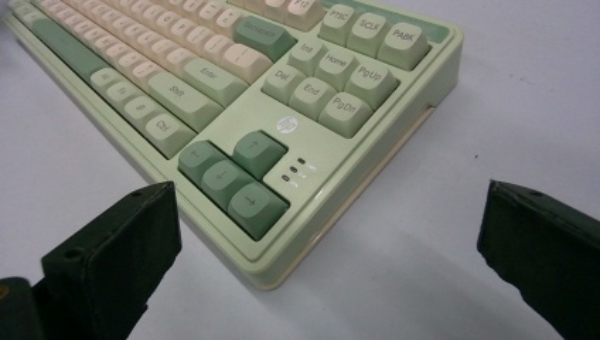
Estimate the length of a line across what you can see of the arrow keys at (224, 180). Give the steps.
Physical span ~ 1.7 cm
Opposite edges: (209, 197), (238, 167)
Span in pixels = sqrt((238 - 209)**2 + (197 - 167)**2) = 42 px
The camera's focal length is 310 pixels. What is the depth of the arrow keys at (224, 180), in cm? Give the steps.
Distance = focal length * physical span / span in pixels = 310 * 1.7 / 42 = 12.5 cm
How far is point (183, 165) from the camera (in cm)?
13.6
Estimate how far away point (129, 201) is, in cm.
7.5
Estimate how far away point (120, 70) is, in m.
0.189
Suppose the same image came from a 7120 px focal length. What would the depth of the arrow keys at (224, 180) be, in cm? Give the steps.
Distance = focal length * physical span / span in pixels = 7120 * 1.7 / 42 = 288.2 cm
